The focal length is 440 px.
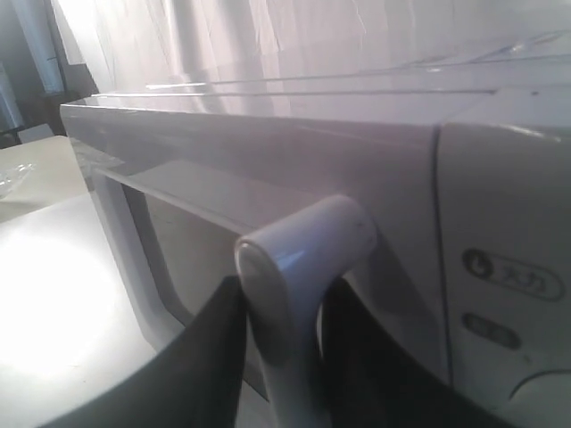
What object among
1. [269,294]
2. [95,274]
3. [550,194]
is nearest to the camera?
[550,194]

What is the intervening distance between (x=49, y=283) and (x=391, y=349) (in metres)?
0.61

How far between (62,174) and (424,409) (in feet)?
3.69

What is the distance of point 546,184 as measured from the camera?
7.8 cm

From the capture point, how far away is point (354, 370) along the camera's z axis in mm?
88

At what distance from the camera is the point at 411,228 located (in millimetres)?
105

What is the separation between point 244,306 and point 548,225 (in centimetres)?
6.4

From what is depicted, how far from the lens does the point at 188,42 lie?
0.90 m

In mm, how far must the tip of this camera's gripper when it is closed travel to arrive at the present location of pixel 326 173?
41

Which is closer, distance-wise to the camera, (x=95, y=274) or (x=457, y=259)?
(x=457, y=259)

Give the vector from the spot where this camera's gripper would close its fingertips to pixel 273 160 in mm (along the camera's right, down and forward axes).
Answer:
(-5, -45, 17)

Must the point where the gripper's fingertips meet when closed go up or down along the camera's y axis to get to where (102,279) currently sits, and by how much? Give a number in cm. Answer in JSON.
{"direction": "down", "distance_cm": 7.3}

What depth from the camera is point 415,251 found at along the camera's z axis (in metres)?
0.11

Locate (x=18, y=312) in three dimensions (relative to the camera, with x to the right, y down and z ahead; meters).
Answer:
(-0.319, 0.140, 0.533)

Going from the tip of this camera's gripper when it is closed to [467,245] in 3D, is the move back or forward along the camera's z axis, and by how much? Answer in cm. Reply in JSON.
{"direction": "back", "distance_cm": 2.5}

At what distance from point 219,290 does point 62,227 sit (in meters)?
0.77

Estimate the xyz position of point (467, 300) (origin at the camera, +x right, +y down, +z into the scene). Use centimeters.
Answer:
(4.1, 2.4, 10.0)

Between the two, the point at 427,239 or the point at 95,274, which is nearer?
the point at 427,239

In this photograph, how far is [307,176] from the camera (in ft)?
0.42

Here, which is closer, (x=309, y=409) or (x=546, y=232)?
(x=546, y=232)

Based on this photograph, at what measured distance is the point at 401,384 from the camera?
0.240 ft

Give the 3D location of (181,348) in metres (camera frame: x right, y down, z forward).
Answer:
(-0.018, 0.026, 0.076)

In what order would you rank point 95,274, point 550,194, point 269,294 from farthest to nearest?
point 95,274
point 269,294
point 550,194

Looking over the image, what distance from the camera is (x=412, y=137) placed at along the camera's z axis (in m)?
0.10

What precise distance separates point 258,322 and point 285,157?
0.05 meters

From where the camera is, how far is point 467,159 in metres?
0.09
